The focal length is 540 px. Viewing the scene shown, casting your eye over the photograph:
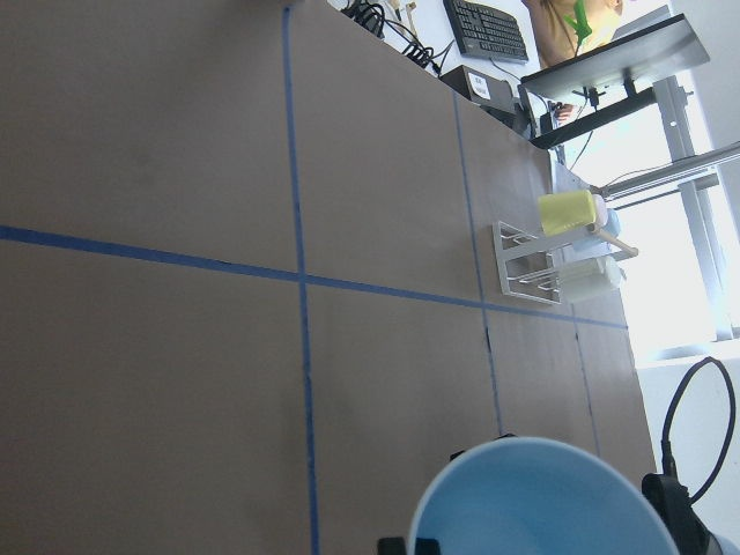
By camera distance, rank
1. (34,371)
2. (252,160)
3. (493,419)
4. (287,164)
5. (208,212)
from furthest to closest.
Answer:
(493,419)
(287,164)
(252,160)
(208,212)
(34,371)

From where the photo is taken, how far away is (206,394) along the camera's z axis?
0.459 metres

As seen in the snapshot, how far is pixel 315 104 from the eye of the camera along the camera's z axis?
65.8 centimetres

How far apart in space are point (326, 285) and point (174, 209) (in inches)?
7.47

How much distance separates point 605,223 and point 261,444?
28.26 inches

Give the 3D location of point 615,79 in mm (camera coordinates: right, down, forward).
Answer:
(575, -473, 1260)

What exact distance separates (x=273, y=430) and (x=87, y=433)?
0.549ft

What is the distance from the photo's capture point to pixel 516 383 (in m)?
0.897

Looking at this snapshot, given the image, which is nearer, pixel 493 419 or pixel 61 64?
pixel 61 64

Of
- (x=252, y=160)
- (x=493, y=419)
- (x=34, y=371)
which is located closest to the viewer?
(x=34, y=371)

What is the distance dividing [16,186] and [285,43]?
36.9cm

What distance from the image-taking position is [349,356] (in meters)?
0.605

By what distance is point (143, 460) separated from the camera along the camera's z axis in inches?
16.02

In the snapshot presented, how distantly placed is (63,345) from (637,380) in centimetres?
142.2

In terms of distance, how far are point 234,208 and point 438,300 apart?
35.3 centimetres

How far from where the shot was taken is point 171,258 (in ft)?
1.522

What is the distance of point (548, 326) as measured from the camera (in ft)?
3.470

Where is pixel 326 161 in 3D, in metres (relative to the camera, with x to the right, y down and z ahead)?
(-0.053, -0.144, 0.650)

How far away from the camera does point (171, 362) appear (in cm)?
44.2

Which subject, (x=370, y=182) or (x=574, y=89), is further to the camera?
(x=574, y=89)

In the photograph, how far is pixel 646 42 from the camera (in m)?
1.061

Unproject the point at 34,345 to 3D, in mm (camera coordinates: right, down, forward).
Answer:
(-231, 44, 368)

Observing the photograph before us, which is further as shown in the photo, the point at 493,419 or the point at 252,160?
the point at 493,419
